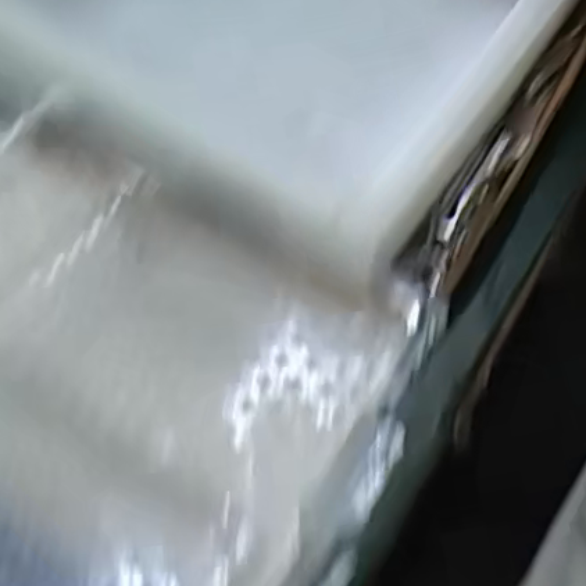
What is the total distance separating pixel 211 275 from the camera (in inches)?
16.65

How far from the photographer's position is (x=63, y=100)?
437mm

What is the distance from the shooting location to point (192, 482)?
39.5 centimetres

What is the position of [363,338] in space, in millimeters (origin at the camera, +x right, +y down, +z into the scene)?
(34, 21, 407)

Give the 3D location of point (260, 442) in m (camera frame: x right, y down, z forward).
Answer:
(-0.014, 0.068, 0.398)

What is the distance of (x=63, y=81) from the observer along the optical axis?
432 mm

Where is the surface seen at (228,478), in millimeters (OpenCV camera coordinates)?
(-29, 84, 397)

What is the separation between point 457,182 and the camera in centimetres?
40.5

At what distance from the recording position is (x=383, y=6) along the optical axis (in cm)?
44.9

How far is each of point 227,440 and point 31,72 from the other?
8.30 inches

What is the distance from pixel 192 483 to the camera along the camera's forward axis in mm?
395

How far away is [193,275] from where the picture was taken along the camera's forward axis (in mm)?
420

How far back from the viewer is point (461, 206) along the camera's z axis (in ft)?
1.336

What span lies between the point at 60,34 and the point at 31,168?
71 mm
